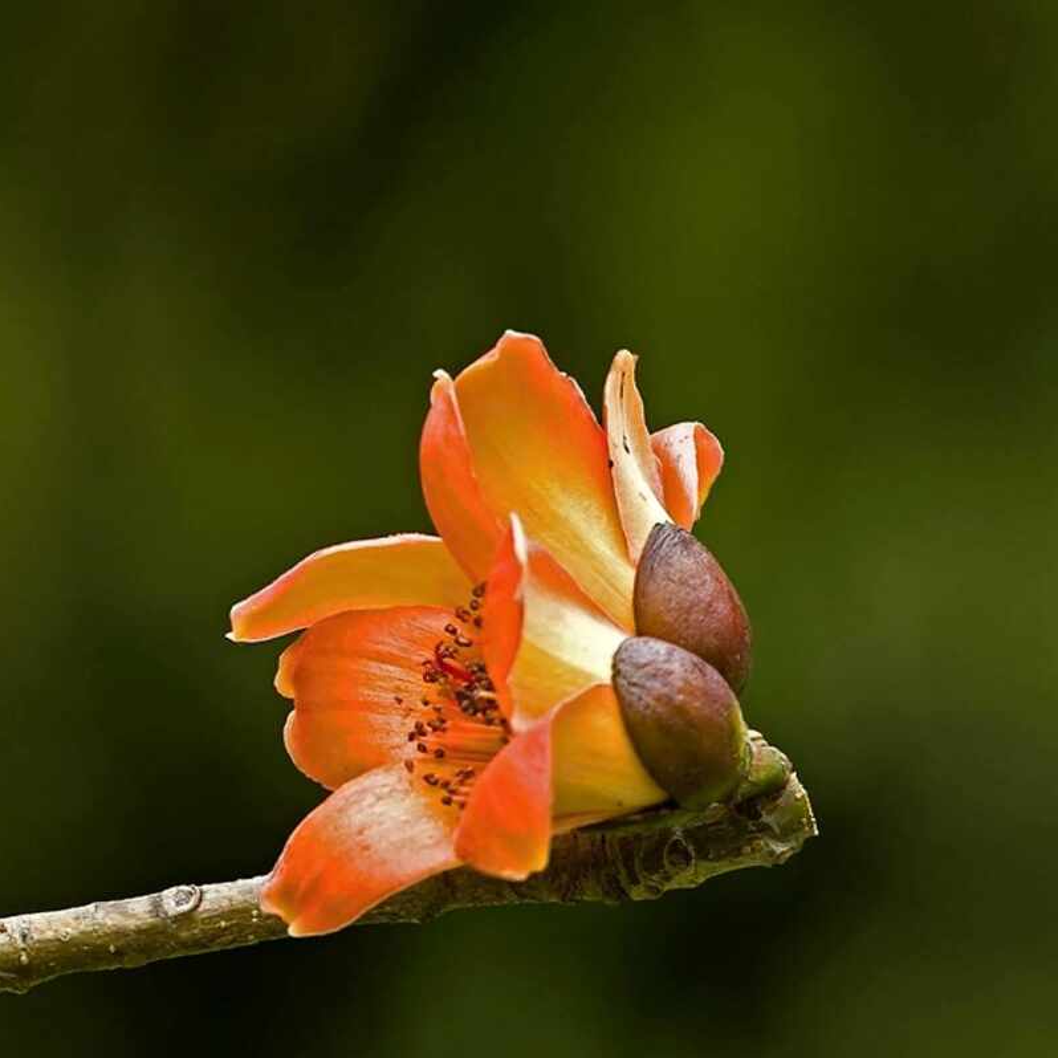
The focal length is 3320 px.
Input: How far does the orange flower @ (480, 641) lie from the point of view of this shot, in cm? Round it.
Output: I'd say 73 cm.
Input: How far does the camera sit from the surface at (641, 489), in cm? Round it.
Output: Close to 75 cm.
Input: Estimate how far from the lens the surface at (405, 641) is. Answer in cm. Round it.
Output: Estimated at 76 cm.
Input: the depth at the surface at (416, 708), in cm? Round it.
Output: Approximately 76 cm.
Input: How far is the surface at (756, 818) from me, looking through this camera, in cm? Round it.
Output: Around 76 cm.
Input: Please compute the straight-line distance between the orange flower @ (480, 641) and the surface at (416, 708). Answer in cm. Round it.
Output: About 4 cm apart.
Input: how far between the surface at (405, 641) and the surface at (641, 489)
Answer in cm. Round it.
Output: 6 cm or so.
